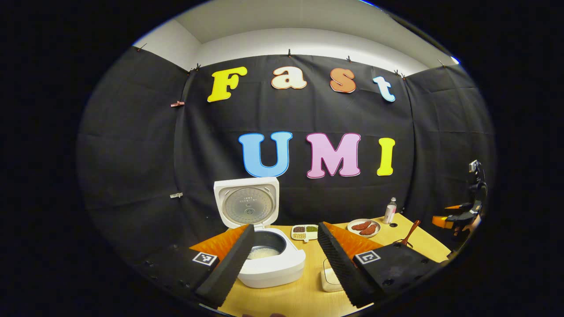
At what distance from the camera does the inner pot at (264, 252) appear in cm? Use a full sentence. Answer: The camera's distance to the inner pot at (264, 252) comes out to 47.5cm.
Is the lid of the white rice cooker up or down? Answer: Up, it's open
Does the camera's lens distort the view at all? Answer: Yes, it's a wide fisheye view with curved lines and black around the edges.
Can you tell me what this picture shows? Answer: A fisheye view of a wooden table with a white rice cooker, some food and a bottle on it, two gripper fingers in front, and colourful letters spelling "Fast UMI" on a black curtain behind.
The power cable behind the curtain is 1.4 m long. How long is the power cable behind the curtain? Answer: It is 1.4 m long.
